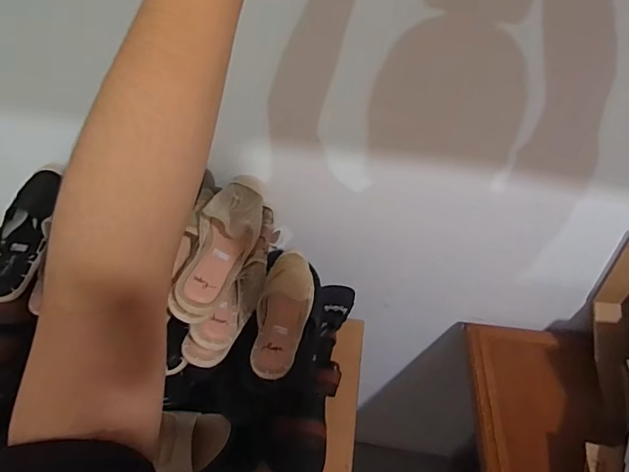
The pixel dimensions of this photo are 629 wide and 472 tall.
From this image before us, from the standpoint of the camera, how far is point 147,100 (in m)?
0.211

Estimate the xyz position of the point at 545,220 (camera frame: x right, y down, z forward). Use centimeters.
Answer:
(38.7, -2.6, 75.0)

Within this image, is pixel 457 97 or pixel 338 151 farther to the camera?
pixel 338 151

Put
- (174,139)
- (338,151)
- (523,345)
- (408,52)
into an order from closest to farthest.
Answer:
1. (174,139)
2. (408,52)
3. (338,151)
4. (523,345)

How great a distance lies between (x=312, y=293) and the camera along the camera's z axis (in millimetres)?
744

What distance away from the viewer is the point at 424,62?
0.597 metres

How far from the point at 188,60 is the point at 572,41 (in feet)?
1.756

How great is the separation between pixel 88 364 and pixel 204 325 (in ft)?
1.292

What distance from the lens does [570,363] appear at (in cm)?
86.0

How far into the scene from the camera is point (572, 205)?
723mm

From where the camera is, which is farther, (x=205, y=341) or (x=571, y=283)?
(x=571, y=283)

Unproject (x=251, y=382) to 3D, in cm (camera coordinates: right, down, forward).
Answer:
(-9.6, 22.3, 68.0)

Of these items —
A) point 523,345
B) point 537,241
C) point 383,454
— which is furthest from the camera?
point 383,454

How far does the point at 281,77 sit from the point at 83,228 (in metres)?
0.469

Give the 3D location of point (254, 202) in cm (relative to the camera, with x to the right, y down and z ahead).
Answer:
(-9.7, -5.5, 72.4)

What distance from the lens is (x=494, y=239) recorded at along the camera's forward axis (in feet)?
2.595

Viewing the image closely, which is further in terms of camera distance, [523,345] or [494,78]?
[523,345]

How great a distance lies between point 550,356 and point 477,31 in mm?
639

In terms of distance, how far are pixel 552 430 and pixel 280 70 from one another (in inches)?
29.13

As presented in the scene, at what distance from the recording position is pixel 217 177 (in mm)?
776

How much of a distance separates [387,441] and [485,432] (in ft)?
1.991

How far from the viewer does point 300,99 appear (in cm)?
65.7

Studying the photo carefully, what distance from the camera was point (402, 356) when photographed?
3.393ft
